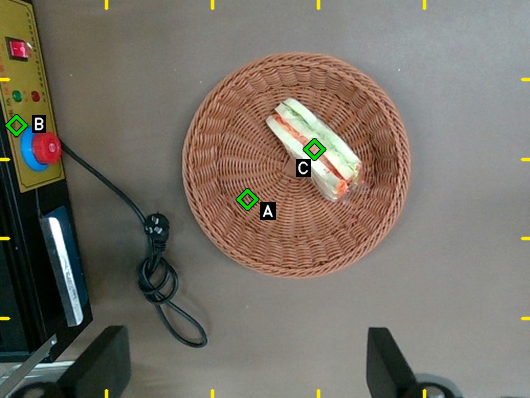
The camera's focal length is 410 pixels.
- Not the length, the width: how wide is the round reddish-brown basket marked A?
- about 291 millimeters
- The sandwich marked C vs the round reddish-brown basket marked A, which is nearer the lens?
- the sandwich
